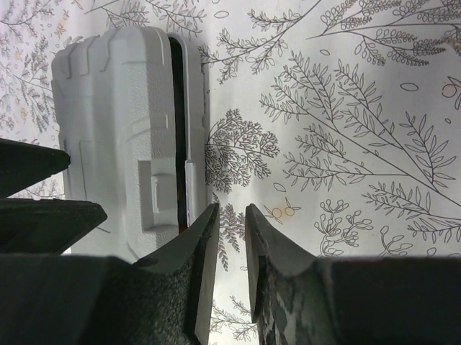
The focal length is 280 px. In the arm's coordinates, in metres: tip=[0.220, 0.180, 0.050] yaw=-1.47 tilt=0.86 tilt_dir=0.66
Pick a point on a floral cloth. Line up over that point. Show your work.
Floral cloth: pixel (333, 100)
Going straight down, the gripper lands at: (269, 193)
Offset right in the image ≈ 0.038 m
Offset up in the image ≈ 0.058 m
Image right, in the arm's axes = (cos(yaw), sin(yaw)) = (cos(-1.47), sin(-1.47)) = (0.101, -0.995)
Image up, in the arm's axes = (-sin(yaw), cos(yaw)) = (0.995, 0.101)
Move = offset right * image right + offset up * image up = 0.038 * (0.101, -0.995) + 0.058 * (0.995, 0.101) = (0.062, -0.032) m
New position = tip + move = (0.220, 0.180) + (0.062, -0.032) = (0.282, 0.148) m
Length of the move = sqrt(0.062^2 + (-0.032)^2) = 0.070 m
Lined up to begin with (within 0.02 m)? 0.070 >= 0.02, so no
